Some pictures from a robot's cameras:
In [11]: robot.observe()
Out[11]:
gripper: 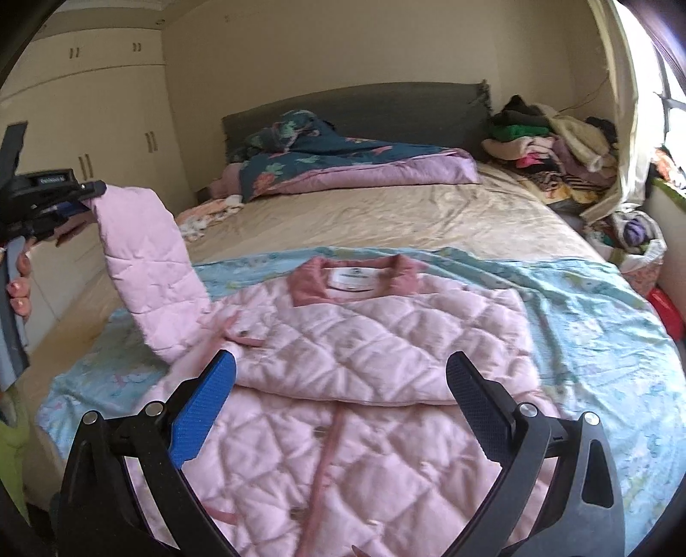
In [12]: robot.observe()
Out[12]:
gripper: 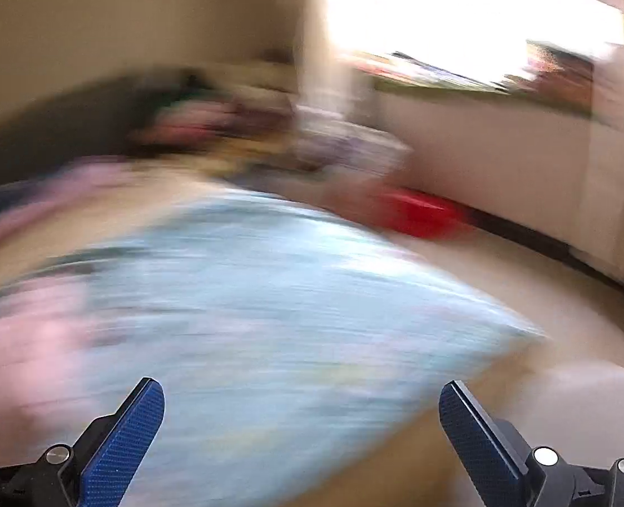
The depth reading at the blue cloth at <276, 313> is 0.35 m.
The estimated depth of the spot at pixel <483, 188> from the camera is 1.41 m.
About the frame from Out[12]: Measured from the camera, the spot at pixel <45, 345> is 0.32 m away.
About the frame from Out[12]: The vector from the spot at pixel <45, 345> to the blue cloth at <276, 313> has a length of 0.30 m.
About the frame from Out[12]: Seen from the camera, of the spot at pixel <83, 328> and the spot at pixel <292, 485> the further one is the spot at pixel <83, 328>.
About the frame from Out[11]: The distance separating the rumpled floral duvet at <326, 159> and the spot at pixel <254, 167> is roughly 0.41 m.
